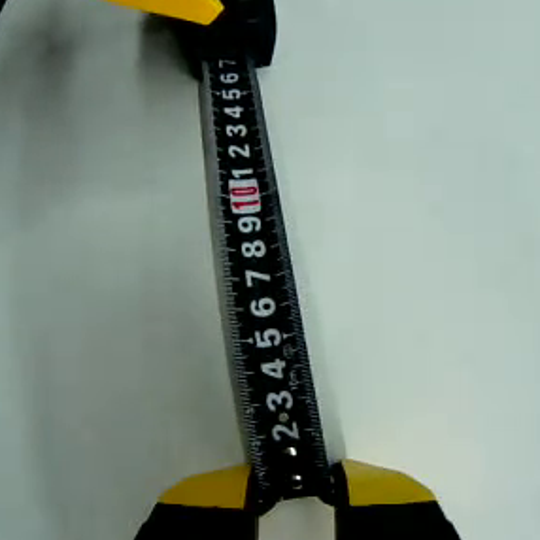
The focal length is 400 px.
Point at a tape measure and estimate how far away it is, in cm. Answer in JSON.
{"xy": [261, 310], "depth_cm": 12.3}
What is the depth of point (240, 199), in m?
0.132
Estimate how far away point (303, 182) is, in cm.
15.1
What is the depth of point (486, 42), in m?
0.172
